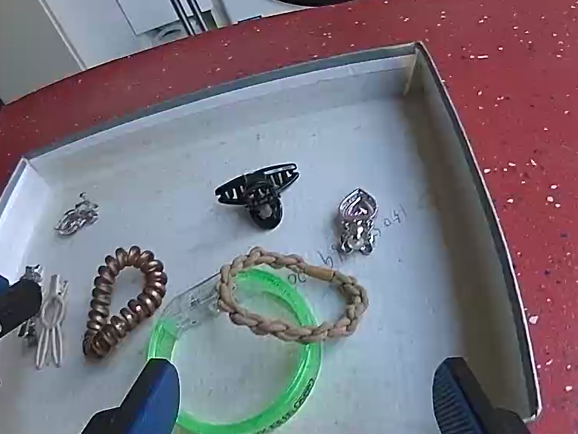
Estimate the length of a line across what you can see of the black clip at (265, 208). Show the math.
Real size ≈ 3.0 cm
Opposite edges: (253, 172), (273, 228)
Size in the image = √((273 − 253)² + (228 − 172)²) = 59 px
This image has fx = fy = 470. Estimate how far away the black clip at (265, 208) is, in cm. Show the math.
Distance = focal length × real size / size in the image = 470 × 3.0 / 59 = 23.9 cm
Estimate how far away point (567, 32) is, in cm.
27.3
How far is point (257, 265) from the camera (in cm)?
20.2
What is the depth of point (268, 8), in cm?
107.2
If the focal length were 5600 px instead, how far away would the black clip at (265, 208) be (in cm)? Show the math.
Distance = focal length × real size / size in the image = 5600 × 3.0 / 59 = 284.7 cm
